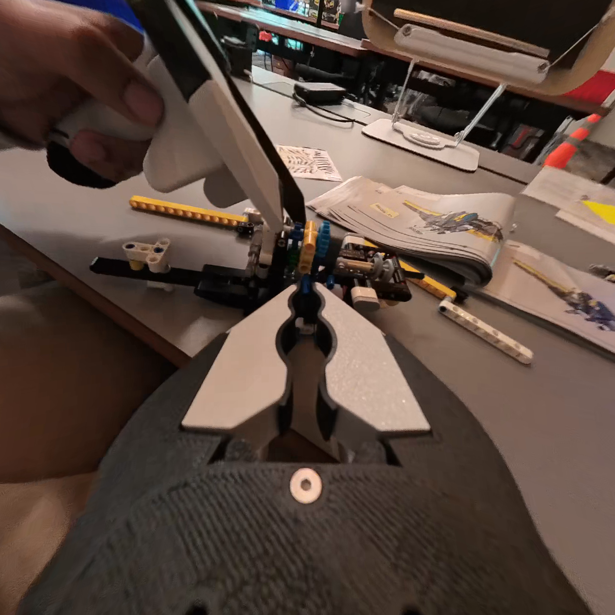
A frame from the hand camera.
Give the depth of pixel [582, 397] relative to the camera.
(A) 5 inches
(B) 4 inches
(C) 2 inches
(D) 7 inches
(D)
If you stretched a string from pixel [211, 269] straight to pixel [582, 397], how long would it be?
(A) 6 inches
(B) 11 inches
(B)
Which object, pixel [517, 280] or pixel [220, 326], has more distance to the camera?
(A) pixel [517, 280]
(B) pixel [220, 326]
(A)
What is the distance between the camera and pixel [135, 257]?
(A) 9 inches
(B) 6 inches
(B)
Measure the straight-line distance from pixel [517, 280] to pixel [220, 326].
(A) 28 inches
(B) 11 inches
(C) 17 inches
(B)
